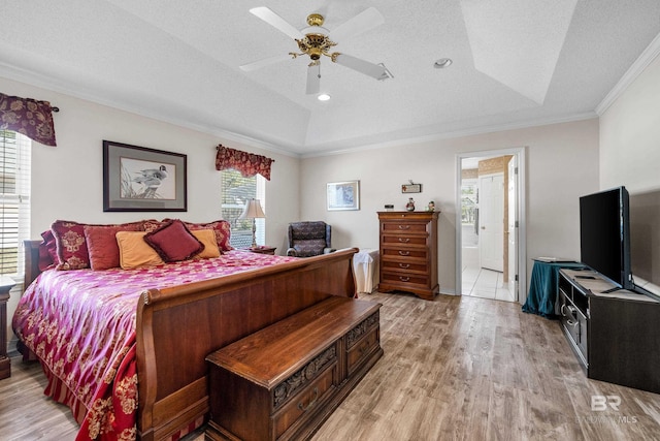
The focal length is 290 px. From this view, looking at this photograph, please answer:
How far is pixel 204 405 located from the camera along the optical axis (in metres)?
1.55

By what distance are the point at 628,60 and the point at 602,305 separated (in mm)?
2017

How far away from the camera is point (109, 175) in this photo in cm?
304

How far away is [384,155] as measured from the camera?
16.1 feet

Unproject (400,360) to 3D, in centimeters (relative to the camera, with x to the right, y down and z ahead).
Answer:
(59, 117, 239)

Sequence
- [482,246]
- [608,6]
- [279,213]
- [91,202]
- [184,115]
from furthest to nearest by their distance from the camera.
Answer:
[482,246], [279,213], [184,115], [91,202], [608,6]

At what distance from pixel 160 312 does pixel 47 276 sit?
1765 millimetres

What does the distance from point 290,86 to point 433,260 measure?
10.1ft

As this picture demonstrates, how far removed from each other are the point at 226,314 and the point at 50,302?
148 centimetres

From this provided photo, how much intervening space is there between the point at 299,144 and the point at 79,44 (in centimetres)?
299

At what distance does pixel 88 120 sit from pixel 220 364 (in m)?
2.96

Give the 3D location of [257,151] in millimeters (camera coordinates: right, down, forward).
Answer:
(-1222, -1161, 4793)

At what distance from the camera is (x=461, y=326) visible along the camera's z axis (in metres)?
3.10

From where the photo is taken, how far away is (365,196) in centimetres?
508

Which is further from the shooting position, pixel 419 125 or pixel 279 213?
pixel 279 213

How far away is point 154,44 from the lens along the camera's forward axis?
251 centimetres

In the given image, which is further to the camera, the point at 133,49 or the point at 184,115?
the point at 184,115

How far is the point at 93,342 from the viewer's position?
1530 mm

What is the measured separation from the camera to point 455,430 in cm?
162

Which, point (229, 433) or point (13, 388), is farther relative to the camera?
point (13, 388)

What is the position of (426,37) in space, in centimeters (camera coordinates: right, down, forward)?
(83, -157, 245)

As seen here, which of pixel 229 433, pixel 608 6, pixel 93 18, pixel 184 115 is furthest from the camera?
pixel 184 115

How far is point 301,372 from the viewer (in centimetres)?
154
